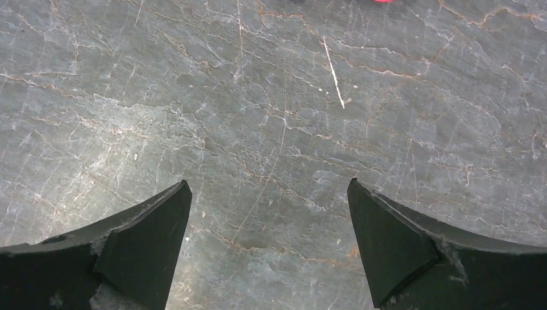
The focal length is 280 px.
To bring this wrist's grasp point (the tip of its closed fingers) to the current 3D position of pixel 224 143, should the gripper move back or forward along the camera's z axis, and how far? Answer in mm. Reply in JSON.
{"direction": "forward", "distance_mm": 91}

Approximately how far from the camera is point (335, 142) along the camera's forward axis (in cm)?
25.7

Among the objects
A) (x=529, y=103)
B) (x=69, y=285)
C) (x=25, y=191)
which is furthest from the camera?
(x=529, y=103)

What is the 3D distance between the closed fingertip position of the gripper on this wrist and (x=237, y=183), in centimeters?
9.6

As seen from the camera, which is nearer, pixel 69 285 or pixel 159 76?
pixel 69 285

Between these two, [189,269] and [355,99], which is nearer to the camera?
[189,269]

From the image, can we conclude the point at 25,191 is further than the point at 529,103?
No

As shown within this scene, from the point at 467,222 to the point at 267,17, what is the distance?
277 mm

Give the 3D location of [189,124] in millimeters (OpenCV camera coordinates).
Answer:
(-70, -27, 236)

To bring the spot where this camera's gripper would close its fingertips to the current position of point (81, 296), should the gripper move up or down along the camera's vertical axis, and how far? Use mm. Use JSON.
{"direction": "down", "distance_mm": 17}

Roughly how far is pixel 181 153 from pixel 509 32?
35.5 cm

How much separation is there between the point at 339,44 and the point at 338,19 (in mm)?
24

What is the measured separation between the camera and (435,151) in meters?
0.273

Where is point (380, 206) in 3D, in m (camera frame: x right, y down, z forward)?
(0.041, 0.019, 0.104)

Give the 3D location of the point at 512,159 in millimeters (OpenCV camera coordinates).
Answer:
(250, 3, 287)

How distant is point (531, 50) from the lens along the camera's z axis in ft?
0.971

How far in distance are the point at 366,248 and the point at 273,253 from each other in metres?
0.136

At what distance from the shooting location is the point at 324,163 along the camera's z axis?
254 mm

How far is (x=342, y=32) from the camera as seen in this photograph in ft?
0.858

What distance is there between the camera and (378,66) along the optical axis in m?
0.266

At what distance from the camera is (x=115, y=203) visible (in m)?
0.224

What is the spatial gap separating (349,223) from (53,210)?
0.247 m

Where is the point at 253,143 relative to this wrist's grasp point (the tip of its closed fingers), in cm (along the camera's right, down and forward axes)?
(-1.5, -2.7, 9.5)

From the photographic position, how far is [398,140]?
26.7 centimetres

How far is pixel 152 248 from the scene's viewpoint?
0.330 ft

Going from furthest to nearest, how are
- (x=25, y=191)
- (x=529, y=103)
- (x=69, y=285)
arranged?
(x=529, y=103)
(x=25, y=191)
(x=69, y=285)

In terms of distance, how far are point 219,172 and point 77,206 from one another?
11.4 cm
